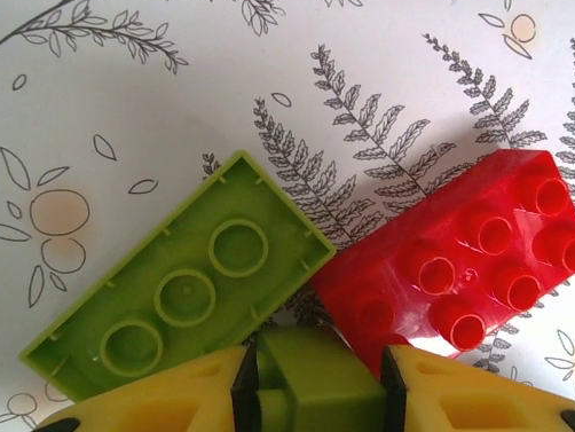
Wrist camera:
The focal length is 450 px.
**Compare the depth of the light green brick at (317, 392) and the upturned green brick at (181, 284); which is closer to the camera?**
The light green brick.

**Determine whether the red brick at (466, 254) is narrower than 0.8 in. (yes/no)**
No.

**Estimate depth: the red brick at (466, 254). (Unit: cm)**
10.5 cm.

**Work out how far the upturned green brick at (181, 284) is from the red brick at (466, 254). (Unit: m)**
0.066 m.

